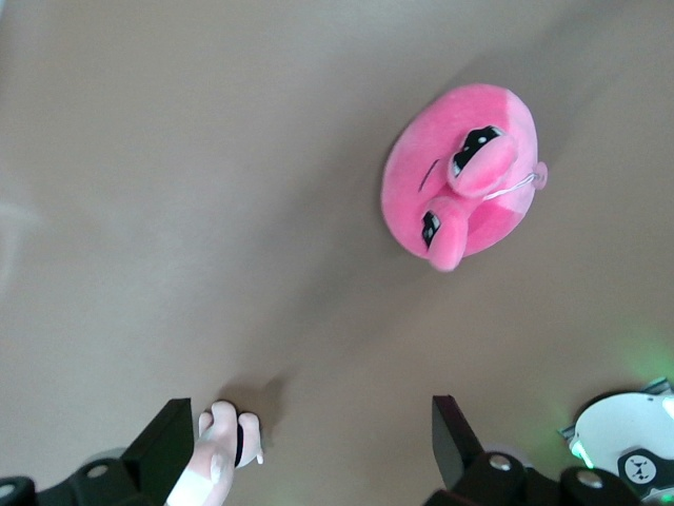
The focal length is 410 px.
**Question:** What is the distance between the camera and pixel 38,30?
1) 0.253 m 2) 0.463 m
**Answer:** 2

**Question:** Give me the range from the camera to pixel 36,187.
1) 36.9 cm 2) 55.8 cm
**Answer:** 2

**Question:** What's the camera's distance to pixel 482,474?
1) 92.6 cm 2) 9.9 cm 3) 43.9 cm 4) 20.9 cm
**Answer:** 2

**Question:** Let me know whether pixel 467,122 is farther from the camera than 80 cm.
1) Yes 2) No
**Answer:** 2

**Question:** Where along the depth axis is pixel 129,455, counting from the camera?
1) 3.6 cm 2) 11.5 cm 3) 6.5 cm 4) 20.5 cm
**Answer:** 2

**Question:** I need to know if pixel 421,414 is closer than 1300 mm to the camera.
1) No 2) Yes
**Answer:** 2

